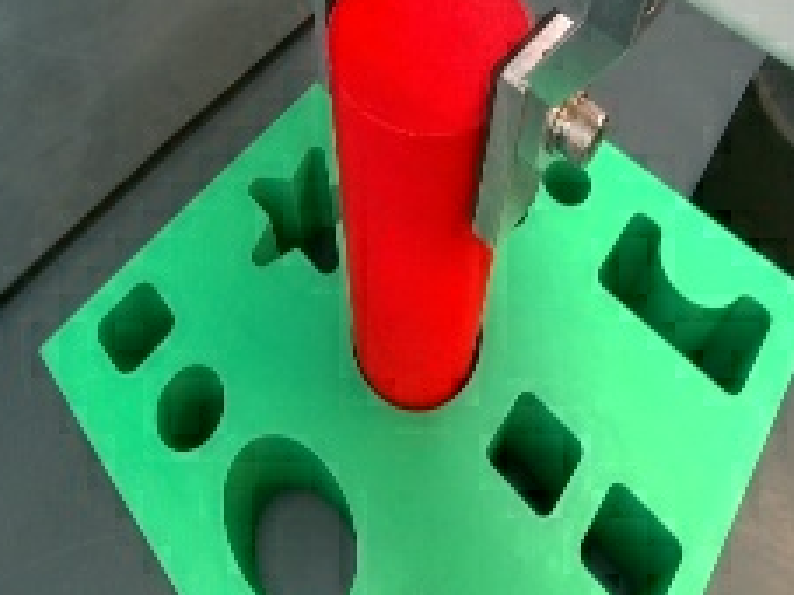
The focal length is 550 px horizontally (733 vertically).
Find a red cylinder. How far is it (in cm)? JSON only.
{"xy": [417, 43], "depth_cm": 13.5}
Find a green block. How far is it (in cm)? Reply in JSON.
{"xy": [571, 512], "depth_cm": 18.8}
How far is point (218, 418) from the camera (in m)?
0.241
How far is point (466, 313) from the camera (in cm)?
17.6
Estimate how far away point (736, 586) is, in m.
0.221
